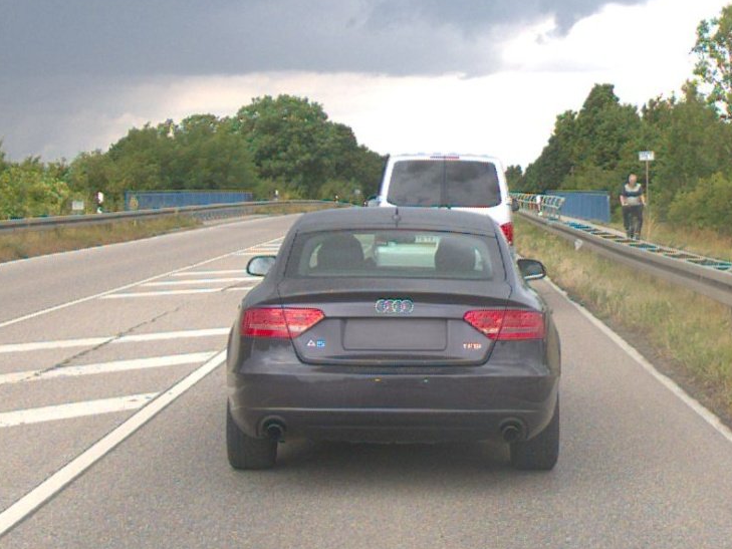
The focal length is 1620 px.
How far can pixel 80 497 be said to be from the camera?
27.0 feet

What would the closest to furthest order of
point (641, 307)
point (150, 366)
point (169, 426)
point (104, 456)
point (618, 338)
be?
point (104, 456)
point (169, 426)
point (150, 366)
point (618, 338)
point (641, 307)

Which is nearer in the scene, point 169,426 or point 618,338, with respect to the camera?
point 169,426

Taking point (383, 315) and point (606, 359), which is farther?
point (606, 359)

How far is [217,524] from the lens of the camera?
7.65m

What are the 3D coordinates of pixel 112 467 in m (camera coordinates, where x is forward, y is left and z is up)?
(9.28, 1.41, -1.03)

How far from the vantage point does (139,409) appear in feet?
37.7

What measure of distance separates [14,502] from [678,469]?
3535 mm

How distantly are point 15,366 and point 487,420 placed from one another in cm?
715

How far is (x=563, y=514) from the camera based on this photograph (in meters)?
7.84

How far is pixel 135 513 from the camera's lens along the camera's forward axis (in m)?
7.83

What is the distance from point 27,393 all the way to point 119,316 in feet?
24.5

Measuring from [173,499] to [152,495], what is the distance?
0.11 meters

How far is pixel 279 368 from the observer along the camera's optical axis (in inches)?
319

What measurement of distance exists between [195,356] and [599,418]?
16.8 ft

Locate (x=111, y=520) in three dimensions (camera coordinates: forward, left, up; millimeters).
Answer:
(7725, 1179, -1087)

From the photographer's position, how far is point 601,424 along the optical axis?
35.3ft

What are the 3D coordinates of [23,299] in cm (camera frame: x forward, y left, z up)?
(2298, 474, -32)

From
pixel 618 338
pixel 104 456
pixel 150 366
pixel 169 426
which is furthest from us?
pixel 618 338

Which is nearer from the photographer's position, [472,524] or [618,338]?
[472,524]

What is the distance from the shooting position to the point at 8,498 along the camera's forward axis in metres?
8.21

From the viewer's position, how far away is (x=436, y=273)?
8.47m

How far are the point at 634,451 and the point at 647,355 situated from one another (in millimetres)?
5821
